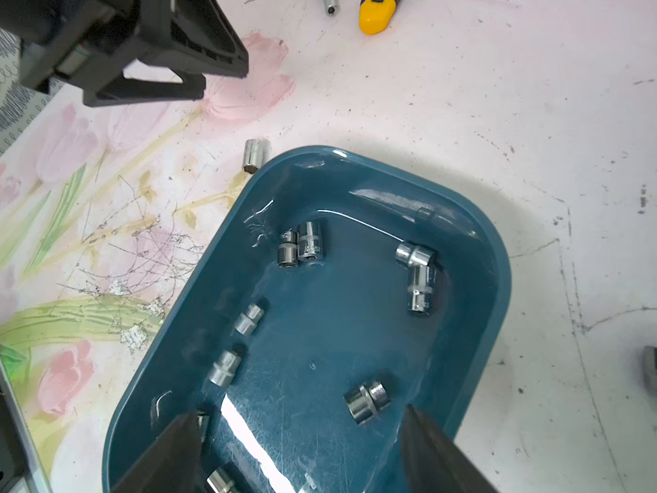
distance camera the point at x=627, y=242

The point at x=627, y=242 is at a depth of 22.2 centimetres.

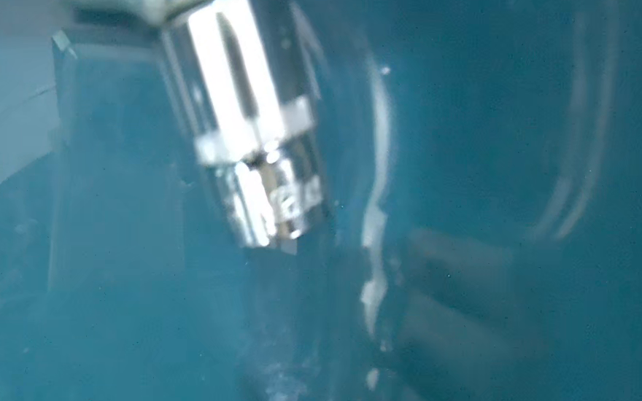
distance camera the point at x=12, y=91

The point at x=12, y=91 is at a depth of 6.6 centimetres.

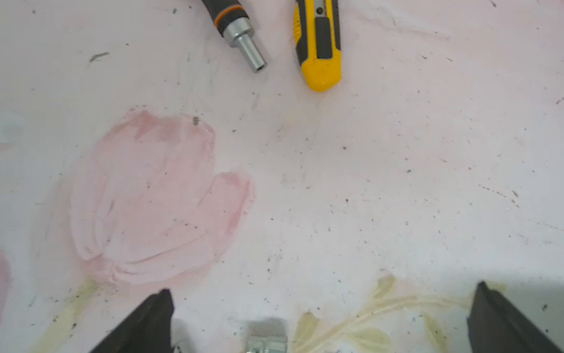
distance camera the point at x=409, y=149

The point at x=409, y=149 is at a depth of 26.2 centimetres.

